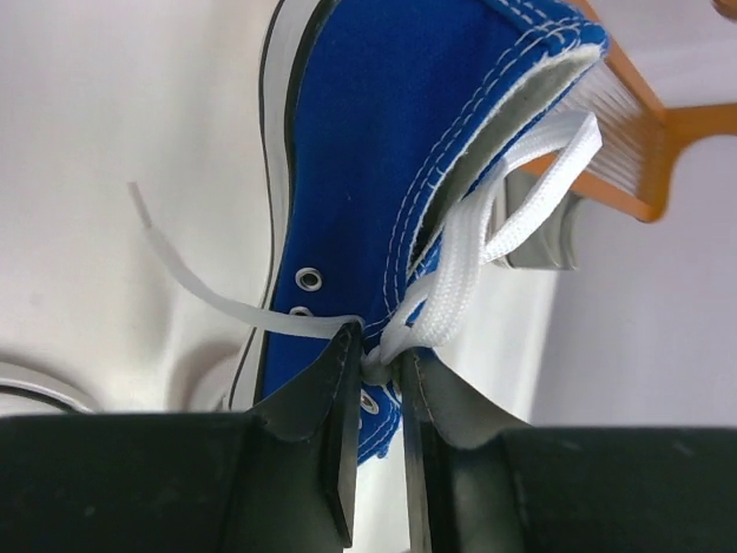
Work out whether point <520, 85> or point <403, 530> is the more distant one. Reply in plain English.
Measured from the camera, the farther of point <520, 85> and point <403, 530> is point <403, 530>.
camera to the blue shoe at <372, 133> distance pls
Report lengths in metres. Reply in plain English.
The blue shoe at <372, 133> appears at a camera distance of 0.128 m.
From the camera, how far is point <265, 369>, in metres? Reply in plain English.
Looking through the camera, point <265, 369> is about 0.163 m away.
